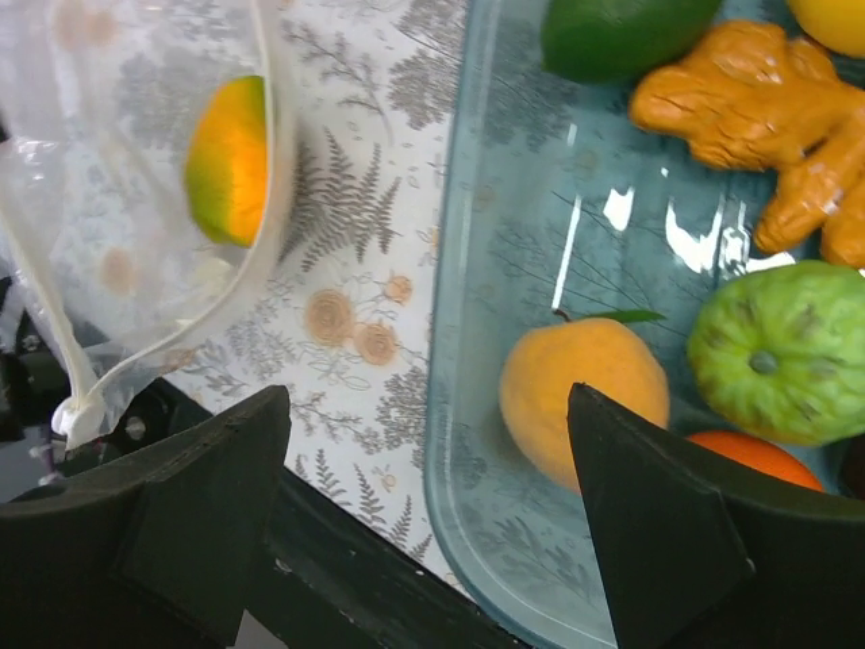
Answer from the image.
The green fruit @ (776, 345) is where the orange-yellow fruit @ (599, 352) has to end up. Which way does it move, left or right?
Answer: right
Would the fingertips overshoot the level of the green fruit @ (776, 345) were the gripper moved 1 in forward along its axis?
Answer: no
